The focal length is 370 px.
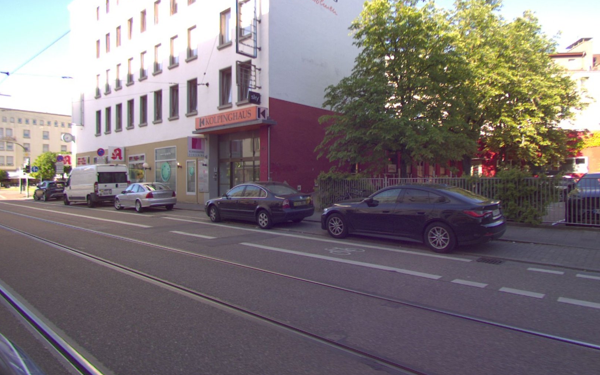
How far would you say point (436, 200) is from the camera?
8012mm

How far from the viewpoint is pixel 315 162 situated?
19.9m

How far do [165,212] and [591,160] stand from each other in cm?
3191

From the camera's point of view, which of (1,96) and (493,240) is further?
(1,96)

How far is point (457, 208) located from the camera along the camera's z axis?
7.68 m

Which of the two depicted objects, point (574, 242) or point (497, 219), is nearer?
point (497, 219)

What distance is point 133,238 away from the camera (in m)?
10.1

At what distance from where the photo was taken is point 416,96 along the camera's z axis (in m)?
14.4

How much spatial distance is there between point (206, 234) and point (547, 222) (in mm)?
9599

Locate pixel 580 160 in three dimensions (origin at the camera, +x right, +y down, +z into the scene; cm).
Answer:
(2292, -213, 2933)

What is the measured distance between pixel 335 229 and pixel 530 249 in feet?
15.1

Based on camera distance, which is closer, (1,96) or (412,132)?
(412,132)

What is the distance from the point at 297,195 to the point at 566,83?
25007mm

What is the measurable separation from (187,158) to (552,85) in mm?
23097

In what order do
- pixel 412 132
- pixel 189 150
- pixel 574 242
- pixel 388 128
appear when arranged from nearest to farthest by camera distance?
pixel 574 242 < pixel 412 132 < pixel 388 128 < pixel 189 150

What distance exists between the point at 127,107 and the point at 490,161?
104 ft

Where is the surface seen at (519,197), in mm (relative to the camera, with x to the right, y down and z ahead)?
(6277, 286, 10371)

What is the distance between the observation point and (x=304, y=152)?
63.3 feet

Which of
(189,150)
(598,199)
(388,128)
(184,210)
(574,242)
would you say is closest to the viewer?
(574,242)

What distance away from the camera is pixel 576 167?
29.5 meters

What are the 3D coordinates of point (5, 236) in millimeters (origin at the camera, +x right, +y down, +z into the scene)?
(-8408, 1340, 10840)

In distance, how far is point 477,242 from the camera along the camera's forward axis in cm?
758

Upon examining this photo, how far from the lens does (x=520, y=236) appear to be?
9.17 meters
